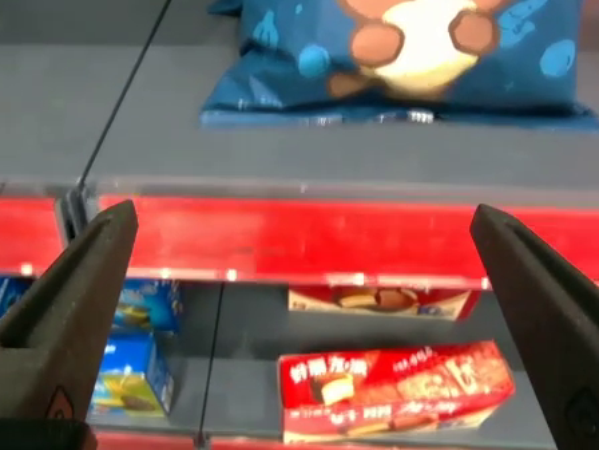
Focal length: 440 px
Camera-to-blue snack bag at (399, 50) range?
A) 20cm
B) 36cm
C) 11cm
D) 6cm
A
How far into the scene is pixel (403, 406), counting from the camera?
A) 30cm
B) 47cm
B
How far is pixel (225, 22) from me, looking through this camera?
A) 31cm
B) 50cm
A
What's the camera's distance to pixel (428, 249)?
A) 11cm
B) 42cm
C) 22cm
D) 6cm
C
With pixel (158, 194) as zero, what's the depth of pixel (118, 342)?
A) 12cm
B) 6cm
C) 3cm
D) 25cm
D
